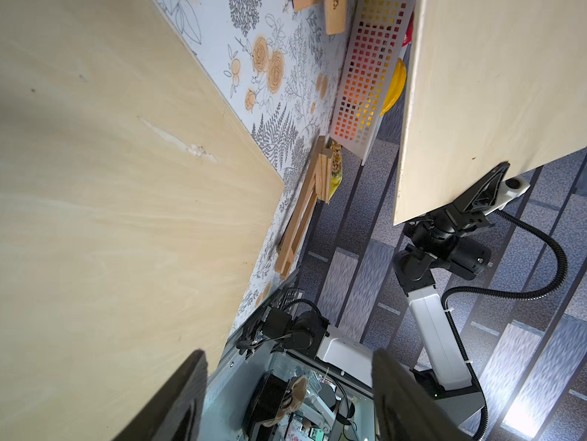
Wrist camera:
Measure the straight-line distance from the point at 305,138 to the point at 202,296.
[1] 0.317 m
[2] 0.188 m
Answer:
1
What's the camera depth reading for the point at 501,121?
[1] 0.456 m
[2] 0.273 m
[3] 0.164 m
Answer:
2
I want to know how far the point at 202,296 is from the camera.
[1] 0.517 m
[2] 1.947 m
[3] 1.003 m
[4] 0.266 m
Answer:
4
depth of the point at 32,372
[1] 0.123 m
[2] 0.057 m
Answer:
1
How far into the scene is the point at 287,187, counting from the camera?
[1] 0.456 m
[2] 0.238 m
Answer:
1
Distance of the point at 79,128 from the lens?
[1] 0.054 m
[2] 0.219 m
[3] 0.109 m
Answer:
3
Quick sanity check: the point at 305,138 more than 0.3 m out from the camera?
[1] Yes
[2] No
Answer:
1
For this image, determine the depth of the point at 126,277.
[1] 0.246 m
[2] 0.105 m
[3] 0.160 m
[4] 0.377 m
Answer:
3
